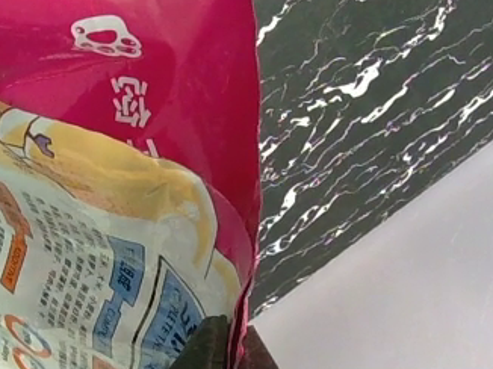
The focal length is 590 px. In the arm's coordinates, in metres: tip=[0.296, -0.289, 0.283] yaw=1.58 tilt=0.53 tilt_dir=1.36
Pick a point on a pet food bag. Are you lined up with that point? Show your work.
Pet food bag: pixel (129, 164)
Going straight down, the gripper lands at: (171, 242)
Offset right in the image ≈ -0.002 m
Offset up in the image ≈ 0.014 m
Image right, in the arm's axes = (cos(yaw), sin(yaw)) = (cos(1.58), sin(1.58)) = (-0.009, 1.000)
Image up, in the arm's axes = (-sin(yaw), cos(yaw)) = (-1.000, -0.009)
Move = offset right × image right + offset up × image up = -0.002 × (-0.009, 1.000) + 0.014 × (-1.000, -0.009) = (-0.014, -0.002) m
Target = tip + move = (0.296, -0.289) + (-0.014, -0.002) = (0.282, -0.291) m
Distance to move = √((-0.014)² + (-0.002)²) = 0.014 m
Lined up (within 0.02 m)? 0.014 < 0.02, so yes
